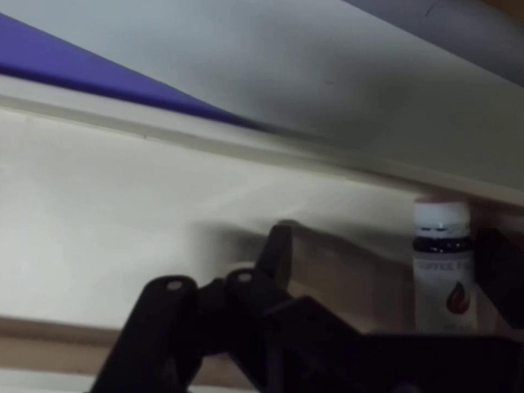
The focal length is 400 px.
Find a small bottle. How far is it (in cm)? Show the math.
Location: (442, 244)
Opposite edges: (413, 268), (472, 267)
Apparent span = sqrt((472 - 413)^2 + (268 - 267)^2) = 59 px
Physical span: about 2.3 cm
Depth = focal length * physical span / apparent span = 400 * 2.3 / 59 = 15.6 cm
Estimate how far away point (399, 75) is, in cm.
17.1
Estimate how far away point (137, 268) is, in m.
0.15
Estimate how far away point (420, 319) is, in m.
0.16
